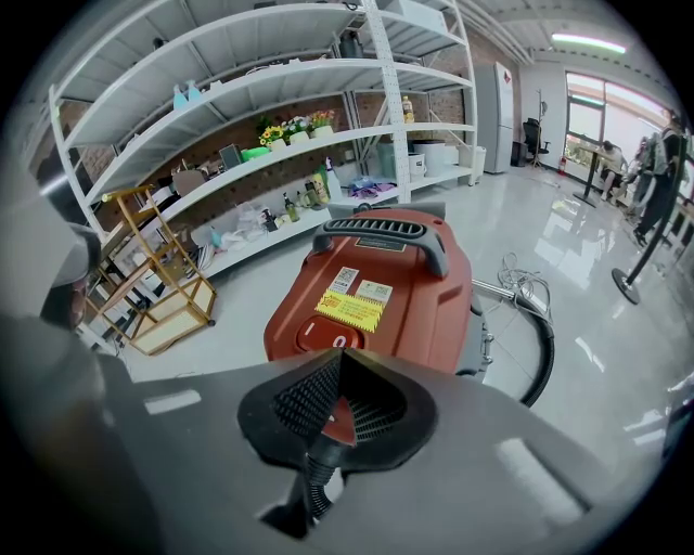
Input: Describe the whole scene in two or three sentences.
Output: A red machine with a dark handle sits on a shiny pale floor in front of the gripper. Behind it are tall white shelves holding bottles, potted flowers and other items, with a wooden-framed rack to the left. People and bright windows are visible on the far right.
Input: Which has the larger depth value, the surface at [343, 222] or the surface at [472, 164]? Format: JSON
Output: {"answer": "surface at [472, 164]"}
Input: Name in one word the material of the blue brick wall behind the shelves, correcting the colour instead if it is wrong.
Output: Brown
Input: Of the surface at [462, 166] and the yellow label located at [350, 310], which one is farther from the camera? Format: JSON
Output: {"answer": "surface at [462, 166]"}
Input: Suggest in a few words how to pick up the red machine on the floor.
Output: Lift by its top handle.
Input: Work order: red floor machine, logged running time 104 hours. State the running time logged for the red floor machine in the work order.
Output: The logged running time is 104 hours.
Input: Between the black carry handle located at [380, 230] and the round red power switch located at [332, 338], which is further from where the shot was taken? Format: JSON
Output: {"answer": "black carry handle"}
